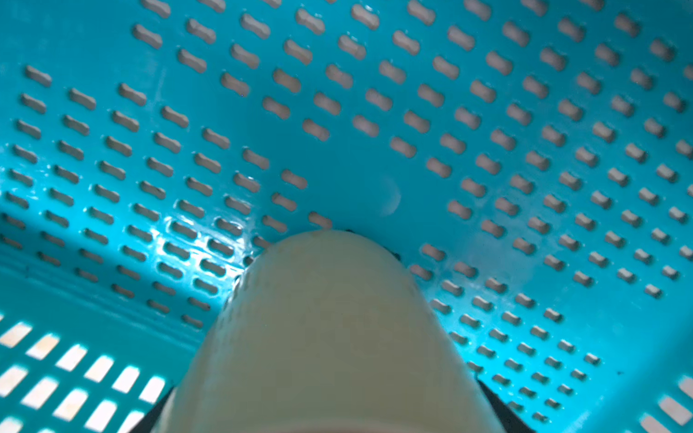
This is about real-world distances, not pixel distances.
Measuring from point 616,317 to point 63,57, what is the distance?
0.769 ft

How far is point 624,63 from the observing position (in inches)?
4.58

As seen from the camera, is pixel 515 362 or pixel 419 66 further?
pixel 515 362

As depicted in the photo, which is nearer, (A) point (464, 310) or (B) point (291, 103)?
(B) point (291, 103)

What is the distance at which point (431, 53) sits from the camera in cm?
11.0

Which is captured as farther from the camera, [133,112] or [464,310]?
[464,310]

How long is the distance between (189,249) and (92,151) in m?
0.05

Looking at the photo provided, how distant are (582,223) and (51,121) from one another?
20.3 cm

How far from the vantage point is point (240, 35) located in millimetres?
103

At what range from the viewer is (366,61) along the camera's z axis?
0.11 meters

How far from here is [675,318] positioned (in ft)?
0.47

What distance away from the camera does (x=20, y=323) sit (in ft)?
0.36

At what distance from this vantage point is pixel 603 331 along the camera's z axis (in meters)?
0.14

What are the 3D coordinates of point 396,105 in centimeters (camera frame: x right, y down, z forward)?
(1.7, -3.6, 11.4)

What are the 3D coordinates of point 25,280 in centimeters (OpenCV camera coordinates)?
(-13.4, 2.5, 11.6)

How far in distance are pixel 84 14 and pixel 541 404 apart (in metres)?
0.24

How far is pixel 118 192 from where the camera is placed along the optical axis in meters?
0.11

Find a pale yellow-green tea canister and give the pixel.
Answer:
(323,367)
